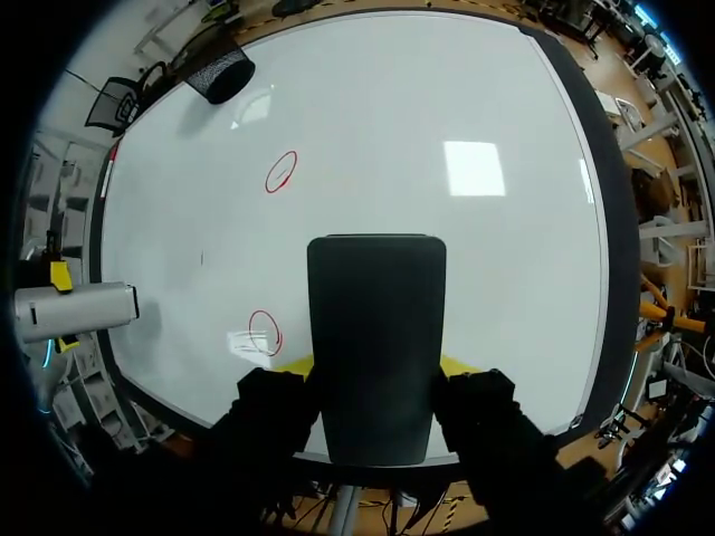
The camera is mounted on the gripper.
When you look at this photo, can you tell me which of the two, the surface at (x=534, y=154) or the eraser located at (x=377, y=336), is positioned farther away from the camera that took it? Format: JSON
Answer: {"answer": "surface at (x=534, y=154)"}
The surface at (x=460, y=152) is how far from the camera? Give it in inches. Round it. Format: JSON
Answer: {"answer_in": 7}
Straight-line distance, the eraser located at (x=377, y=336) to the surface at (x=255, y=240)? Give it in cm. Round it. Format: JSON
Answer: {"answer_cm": 17}
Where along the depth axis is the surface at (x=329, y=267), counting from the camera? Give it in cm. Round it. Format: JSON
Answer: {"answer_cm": 8}
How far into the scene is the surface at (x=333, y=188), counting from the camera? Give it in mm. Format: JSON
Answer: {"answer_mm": 194}
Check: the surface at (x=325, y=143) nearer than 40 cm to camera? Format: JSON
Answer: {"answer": true}
